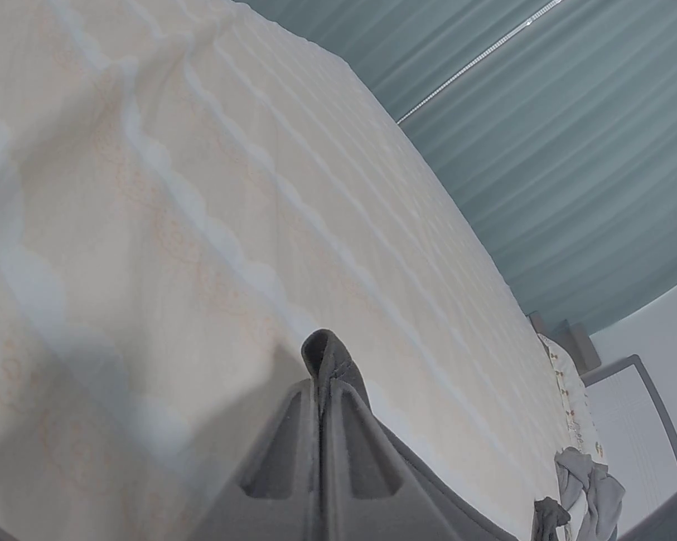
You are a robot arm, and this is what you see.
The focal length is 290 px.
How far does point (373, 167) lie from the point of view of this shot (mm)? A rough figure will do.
around 385 mm
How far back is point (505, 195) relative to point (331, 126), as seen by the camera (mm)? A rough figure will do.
around 852 mm
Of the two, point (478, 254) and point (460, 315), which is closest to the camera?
point (460, 315)
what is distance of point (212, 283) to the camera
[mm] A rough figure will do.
around 115 mm
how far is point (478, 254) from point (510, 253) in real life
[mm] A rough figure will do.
around 684 mm
